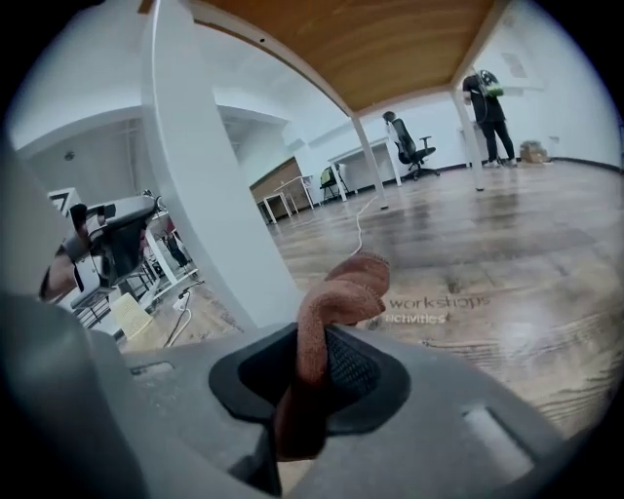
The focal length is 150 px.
The spot at (426, 150) and the spot at (428, 213): which one is nearer to the camera?
spot at (428, 213)

Please identify which of the spot at (220, 331) and the spot at (447, 265) is nearest the camera.
spot at (447, 265)

Of the two, the spot at (340, 186) and the spot at (433, 276), which is closest to the camera?
spot at (433, 276)

